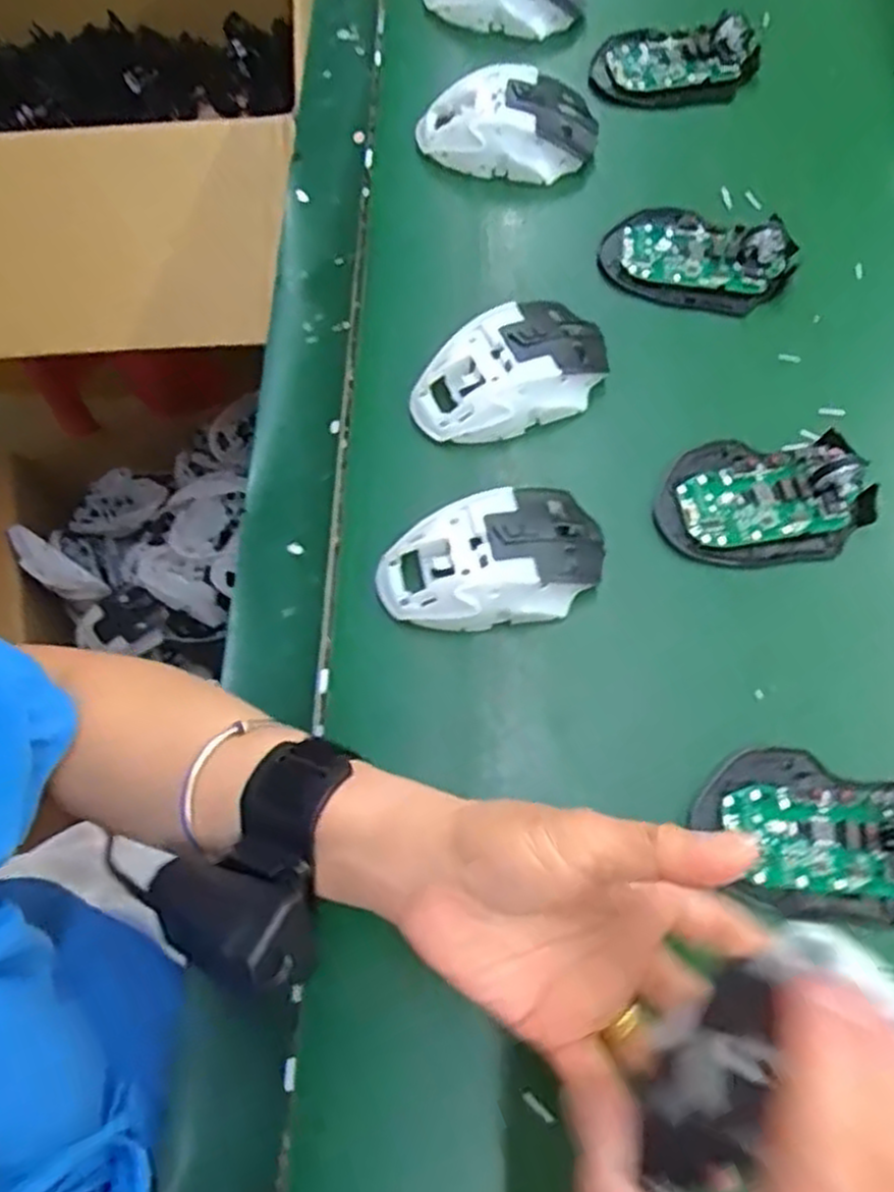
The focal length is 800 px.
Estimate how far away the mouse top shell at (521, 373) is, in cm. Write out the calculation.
Edges: (408, 408), (603, 336)
Real size ≈ 11.9 cm
Size in pixels = sqrt((603 - 408)^2 + (408 - 336)^2) = 208 px
Depth = focal length * real size / size in pixels = 800 * 11.9 / 208 = 45.8 cm
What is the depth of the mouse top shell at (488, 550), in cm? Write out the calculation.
Edges: (375, 578), (604, 542)
Real size ≈ 12.1 cm
Size in pixels = sqrt((604 - 375)^2 + (578 - 542)^2) = 232 px
Depth = focal length * real size / size in pixels = 800 * 12.1 / 232 = 41.7 cm
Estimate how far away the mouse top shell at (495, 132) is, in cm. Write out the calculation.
Edges: (416, 122), (596, 145)
Real size ≈ 12.1 cm
Size in pixels = sqrt((596 - 416)^2 + (145 - 122)^2) = 181 px
Depth = focal length * real size / size in pixels = 800 * 12.1 / 181 = 53.5 cm
